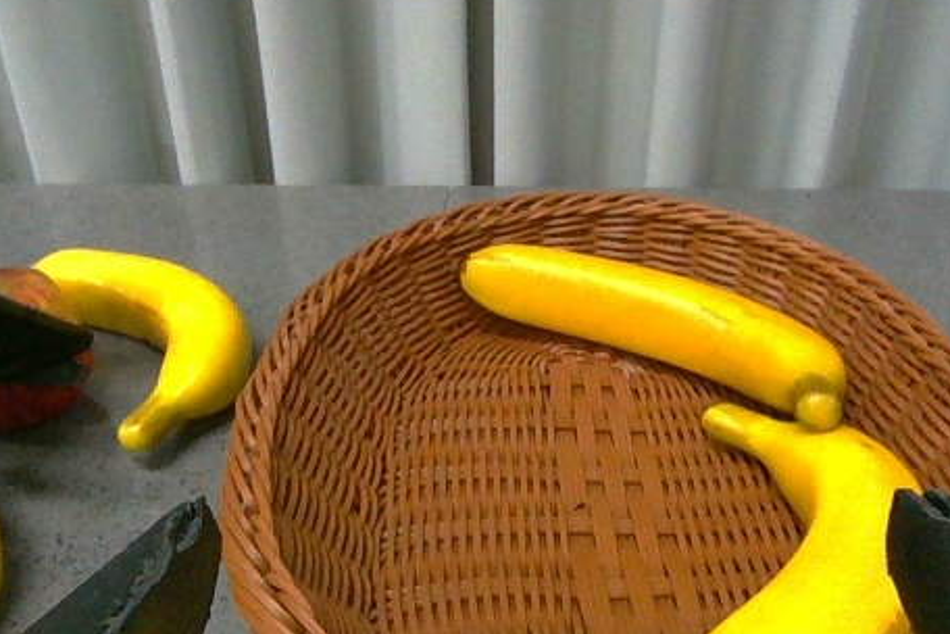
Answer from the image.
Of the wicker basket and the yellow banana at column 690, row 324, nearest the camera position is the wicker basket.
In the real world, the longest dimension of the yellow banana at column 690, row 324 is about 18 cm.
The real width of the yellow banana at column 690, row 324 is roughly 4 cm.
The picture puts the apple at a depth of 36 cm.
